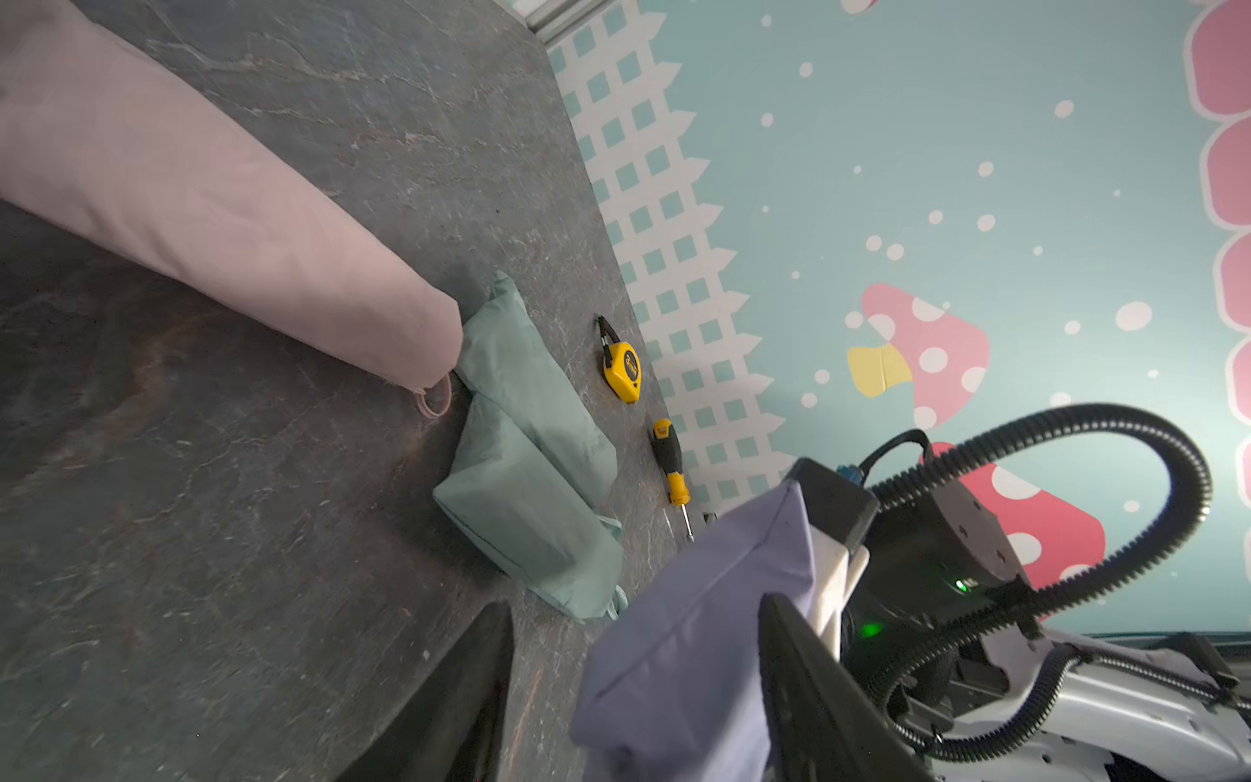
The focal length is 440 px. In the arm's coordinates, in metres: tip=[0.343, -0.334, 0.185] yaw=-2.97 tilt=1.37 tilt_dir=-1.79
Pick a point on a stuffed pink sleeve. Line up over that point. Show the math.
Stuffed pink sleeve: pixel (202, 196)
Spot straight below the gripper: (215, 677)
Offset right in the image ≈ -0.091 m
Offset up in the image ≈ 0.126 m
Image right, in the arm's axes = (cos(yaw), sin(yaw)) = (cos(-2.97), sin(-2.97)) = (-0.985, -0.171)
Image up, in the arm's axes = (-sin(yaw), cos(yaw)) = (0.171, -0.985)
Move = offset right × image right + offset up × image up = -0.091 × (-0.985, -0.171) + 0.126 × (0.171, -0.985) = (0.111, -0.109) m
Target = tip + move = (0.343, -0.334) + (0.111, -0.109) = (0.454, -0.443) m
Length of the move = √(0.111² + (-0.109)²) = 0.156 m
Lined up before the move (within 0.02 m)? 0.156 ≥ 0.02, so no
